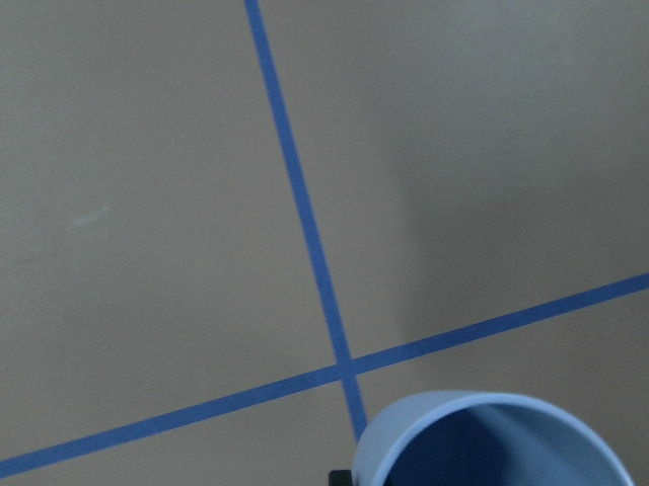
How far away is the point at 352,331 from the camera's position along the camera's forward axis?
0.31 meters

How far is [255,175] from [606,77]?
0.27 m

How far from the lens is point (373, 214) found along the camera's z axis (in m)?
0.33

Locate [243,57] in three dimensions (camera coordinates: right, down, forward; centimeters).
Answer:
(-5.9, -13.8, 34.6)

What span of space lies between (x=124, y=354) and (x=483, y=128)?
0.29 m

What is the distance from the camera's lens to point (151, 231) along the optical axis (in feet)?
1.05

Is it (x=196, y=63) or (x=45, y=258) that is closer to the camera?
(x=45, y=258)

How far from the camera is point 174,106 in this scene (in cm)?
33.7

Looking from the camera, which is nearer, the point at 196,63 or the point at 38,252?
the point at 38,252

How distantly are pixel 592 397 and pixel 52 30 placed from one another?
1.503 feet

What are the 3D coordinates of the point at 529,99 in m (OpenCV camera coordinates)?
(0.150, -0.107, 0.346)

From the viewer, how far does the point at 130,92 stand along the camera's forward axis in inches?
13.30

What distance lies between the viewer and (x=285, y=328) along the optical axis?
310 millimetres

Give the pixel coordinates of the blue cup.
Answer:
[477, 446]

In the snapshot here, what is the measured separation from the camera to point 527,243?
0.33 meters

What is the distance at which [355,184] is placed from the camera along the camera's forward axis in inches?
13.00

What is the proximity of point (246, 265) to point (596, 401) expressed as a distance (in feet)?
0.81
